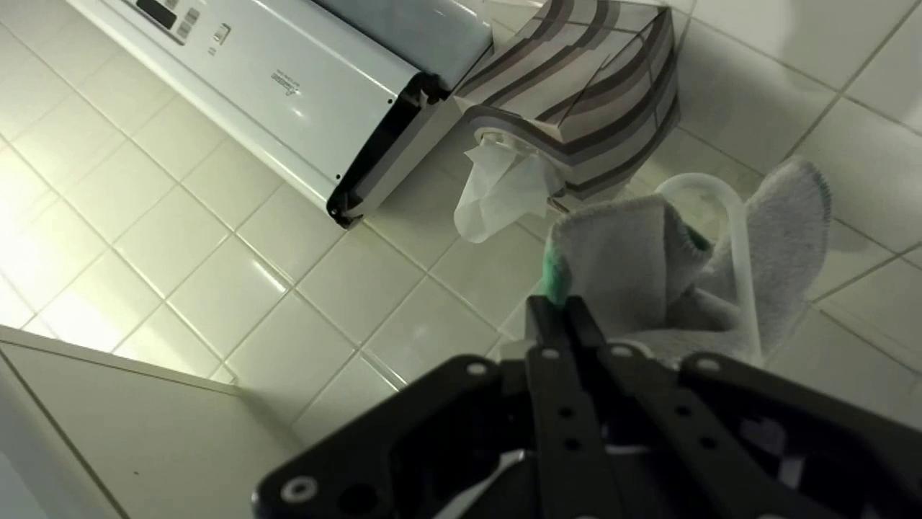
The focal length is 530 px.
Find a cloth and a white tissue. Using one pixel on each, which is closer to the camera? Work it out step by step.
Cloth: pixel (629, 260), depth: about 17.8 cm
White tissue: pixel (513, 181), depth: about 39.6 cm
Comparison: 17.8 < 39.6
Closer: cloth
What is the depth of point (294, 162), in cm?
55.4
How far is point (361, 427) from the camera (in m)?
0.099
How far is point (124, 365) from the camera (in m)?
0.413
